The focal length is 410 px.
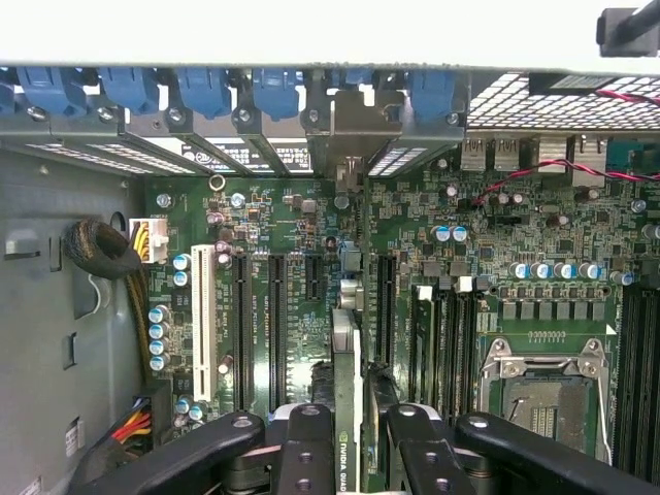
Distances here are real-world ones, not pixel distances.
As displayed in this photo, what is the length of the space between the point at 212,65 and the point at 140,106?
1.66 inches

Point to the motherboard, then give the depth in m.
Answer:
[485, 236], 0.231 m

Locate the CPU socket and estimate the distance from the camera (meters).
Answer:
[540,386], 0.236 meters

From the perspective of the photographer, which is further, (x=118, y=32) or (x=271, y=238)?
(x=271, y=238)

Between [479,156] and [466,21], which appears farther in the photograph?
[479,156]

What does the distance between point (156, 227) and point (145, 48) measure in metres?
0.15

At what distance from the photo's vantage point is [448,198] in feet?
0.74

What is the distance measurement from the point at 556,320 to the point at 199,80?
8.95 inches

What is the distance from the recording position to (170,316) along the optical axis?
23.0 cm

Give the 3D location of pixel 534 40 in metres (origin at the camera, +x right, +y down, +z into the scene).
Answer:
(0.040, -0.042, 0.079)

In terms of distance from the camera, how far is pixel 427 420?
0.10 meters

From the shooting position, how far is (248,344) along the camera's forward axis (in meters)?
0.23

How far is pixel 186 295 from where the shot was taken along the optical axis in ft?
0.75

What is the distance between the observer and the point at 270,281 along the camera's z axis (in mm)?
231

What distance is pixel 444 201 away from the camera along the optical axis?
0.23m

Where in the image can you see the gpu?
(348, 351)

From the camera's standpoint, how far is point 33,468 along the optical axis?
0.503 ft

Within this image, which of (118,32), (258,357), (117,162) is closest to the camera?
(118,32)

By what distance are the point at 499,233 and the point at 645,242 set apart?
0.09 m

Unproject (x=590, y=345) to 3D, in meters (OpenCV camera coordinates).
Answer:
(0.154, 0.055, 0.237)
